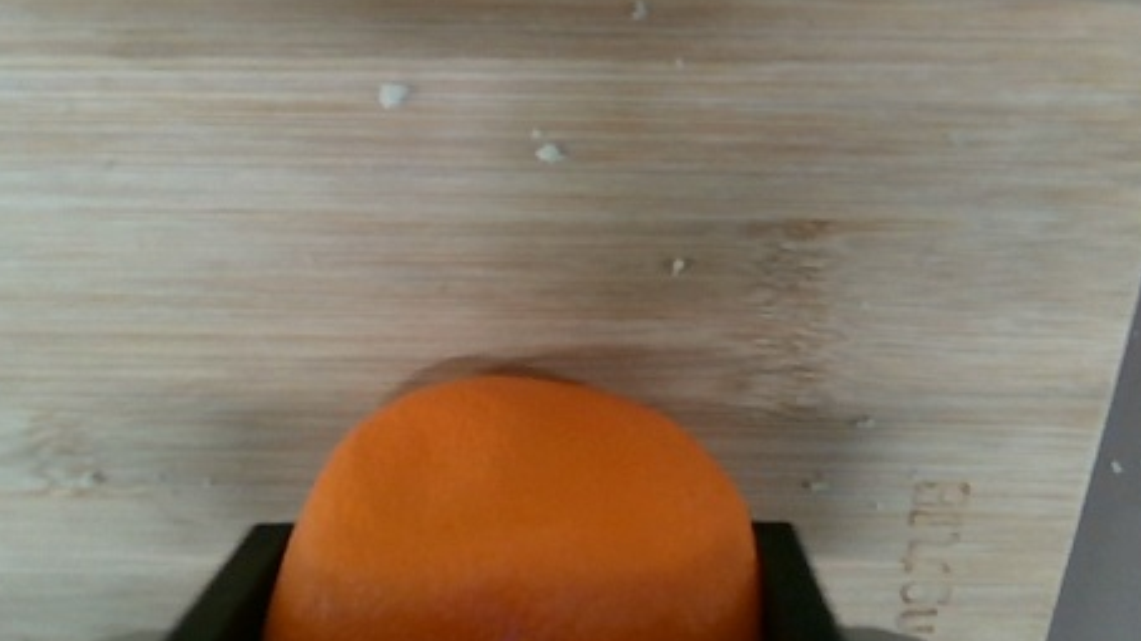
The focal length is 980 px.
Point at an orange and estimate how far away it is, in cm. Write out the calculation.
Location: (516, 602)
Endpoints: (280, 580), (755, 580)
Size in the image = 755 − 280 = 475 px
Physical size ≈ 6.3 cm
Depth = focal length × physical size ÷ size in the image = 980 × 6.3 ÷ 475 = 13.0 cm
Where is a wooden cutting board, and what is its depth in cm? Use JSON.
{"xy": [114, 237], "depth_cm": 15.0}
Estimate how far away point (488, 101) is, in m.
0.141
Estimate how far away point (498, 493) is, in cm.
12.9
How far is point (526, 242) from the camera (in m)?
0.150
